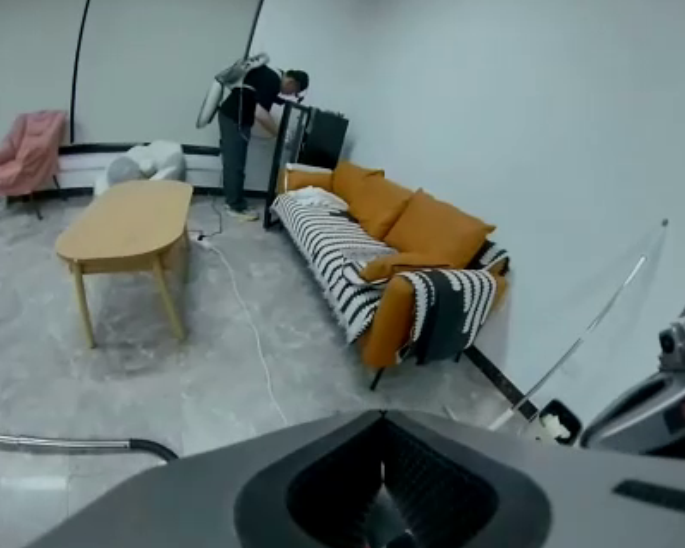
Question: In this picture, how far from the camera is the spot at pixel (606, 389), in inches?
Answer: 27.3 in

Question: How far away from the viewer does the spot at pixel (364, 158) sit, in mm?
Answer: 2264 mm

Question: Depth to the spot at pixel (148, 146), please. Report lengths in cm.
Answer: 210.9 cm

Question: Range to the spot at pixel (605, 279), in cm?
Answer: 73.4 cm

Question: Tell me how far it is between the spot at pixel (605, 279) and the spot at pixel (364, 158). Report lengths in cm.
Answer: 204.5 cm

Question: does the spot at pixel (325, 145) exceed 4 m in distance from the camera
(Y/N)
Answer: N

